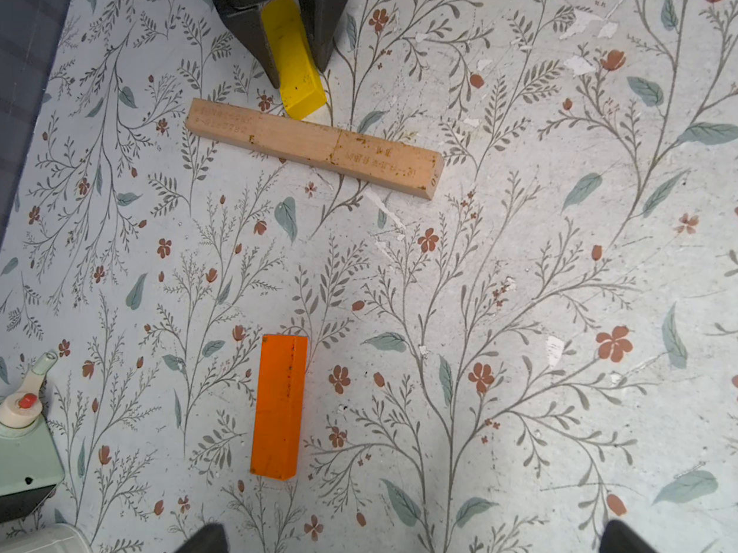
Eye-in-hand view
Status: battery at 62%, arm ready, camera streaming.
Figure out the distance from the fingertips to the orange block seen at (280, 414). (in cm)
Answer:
18.9 centimetres.
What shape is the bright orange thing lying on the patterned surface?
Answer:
A long rectangular block
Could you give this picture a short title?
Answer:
Coloured blocks on a floral surface
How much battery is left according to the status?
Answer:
The battery is at 62%.
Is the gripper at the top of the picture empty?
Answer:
No, it's holding a yellow block.
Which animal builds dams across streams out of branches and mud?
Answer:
Beavers build dams from branches and mud.
